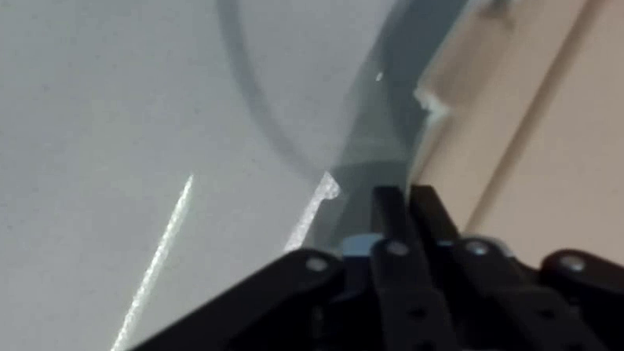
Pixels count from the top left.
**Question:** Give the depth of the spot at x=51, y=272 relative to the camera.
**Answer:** 18.9 centimetres.

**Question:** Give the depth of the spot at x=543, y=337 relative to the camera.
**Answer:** 9.2 centimetres.

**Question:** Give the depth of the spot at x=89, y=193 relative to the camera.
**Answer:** 18.1 centimetres.

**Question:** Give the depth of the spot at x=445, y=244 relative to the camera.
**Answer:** 13.3 centimetres.

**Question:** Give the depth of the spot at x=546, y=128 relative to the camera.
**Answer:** 19.7 centimetres.

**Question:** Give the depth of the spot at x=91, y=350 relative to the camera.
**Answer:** 20.1 centimetres.

